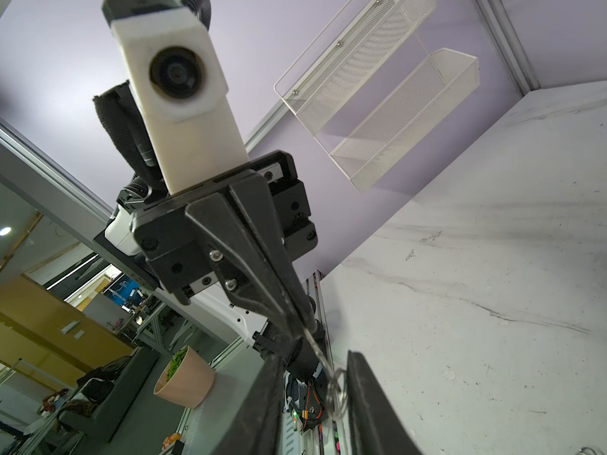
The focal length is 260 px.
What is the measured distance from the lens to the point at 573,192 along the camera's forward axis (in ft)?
1.19

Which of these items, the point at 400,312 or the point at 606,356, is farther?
the point at 400,312

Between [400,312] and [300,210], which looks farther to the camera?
[400,312]

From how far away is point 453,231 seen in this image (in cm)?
48.8

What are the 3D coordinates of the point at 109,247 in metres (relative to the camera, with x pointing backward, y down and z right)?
(-0.415, 0.029, -0.305)

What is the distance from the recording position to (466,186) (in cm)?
54.3

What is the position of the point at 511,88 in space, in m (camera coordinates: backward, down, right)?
(-0.629, -0.335, 0.536)

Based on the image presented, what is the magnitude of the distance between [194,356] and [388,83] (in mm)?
900

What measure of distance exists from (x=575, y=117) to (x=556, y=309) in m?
0.38

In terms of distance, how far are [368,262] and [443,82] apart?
1.445ft

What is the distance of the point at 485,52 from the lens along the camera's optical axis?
60.3 cm

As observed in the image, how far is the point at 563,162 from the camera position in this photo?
0.41m

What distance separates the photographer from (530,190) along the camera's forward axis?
0.42 metres

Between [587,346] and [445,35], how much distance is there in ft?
2.11

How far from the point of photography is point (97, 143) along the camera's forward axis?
64.3 centimetres

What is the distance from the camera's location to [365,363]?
85 millimetres

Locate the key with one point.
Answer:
(320, 356)

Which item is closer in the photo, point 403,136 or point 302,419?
point 302,419
